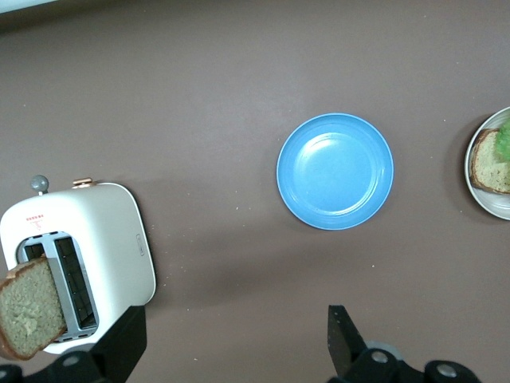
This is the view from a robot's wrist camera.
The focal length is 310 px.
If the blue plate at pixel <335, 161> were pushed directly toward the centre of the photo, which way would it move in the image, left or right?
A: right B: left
B
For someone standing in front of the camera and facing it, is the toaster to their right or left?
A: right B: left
A
